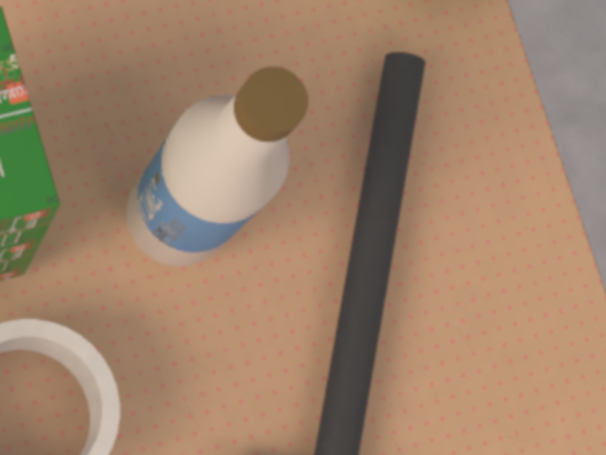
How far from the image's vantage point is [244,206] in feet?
2.653

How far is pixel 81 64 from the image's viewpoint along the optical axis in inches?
37.46

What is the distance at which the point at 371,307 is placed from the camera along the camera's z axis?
3.077 feet

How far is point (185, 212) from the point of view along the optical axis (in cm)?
83.3

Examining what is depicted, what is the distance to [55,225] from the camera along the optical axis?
3.045 ft

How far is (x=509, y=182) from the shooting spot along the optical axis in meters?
1.003

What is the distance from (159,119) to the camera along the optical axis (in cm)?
95.6
